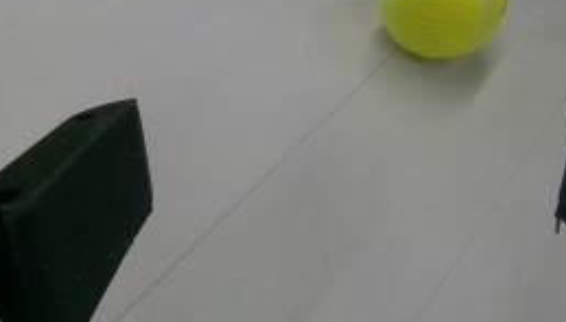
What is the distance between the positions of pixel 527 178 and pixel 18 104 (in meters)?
0.25

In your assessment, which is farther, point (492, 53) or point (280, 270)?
point (492, 53)

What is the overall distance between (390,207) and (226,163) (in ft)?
0.26

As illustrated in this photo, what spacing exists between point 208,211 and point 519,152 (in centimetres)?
15.9

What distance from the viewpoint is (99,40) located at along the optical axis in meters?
0.27

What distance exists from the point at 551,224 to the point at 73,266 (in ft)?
0.70

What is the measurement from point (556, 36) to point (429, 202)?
0.15m

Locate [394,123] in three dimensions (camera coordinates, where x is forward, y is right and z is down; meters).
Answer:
(0.243, 0.058, -0.019)

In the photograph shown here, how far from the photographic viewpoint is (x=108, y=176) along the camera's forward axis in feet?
0.28

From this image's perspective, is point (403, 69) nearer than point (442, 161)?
No

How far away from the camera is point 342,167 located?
229 mm

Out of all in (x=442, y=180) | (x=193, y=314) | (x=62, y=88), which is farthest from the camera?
(x=62, y=88)

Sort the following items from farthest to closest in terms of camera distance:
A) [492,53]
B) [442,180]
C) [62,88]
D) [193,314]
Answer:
1. [492,53]
2. [62,88]
3. [442,180]
4. [193,314]

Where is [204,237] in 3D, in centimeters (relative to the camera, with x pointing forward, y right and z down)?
(20.8, -3.3, 3.3)

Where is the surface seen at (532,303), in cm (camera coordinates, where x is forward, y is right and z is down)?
(19.6, 10.8, 6.2)

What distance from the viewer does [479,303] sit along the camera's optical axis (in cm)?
19.6

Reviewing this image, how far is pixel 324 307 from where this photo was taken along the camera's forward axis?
0.19 metres

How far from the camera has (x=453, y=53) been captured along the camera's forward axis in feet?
0.80

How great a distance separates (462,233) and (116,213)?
0.17 metres

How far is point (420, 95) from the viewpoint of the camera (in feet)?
0.83

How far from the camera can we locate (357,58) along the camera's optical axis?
265 millimetres

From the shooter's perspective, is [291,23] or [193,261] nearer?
[193,261]

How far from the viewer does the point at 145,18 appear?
275 millimetres
